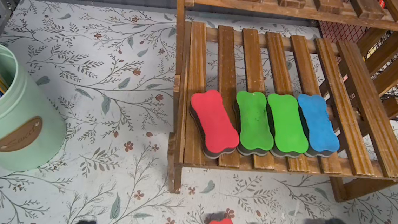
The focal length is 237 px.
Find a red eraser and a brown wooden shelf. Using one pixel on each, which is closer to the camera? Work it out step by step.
Red eraser: at (213, 122), depth ≈ 26.0 cm
Brown wooden shelf: at (288, 47), depth ≈ 37.4 cm
Depths: 26.0 < 37.4
Closer to the camera: red eraser
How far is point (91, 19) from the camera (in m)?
0.542
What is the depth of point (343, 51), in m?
0.376
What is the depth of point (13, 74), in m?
0.318
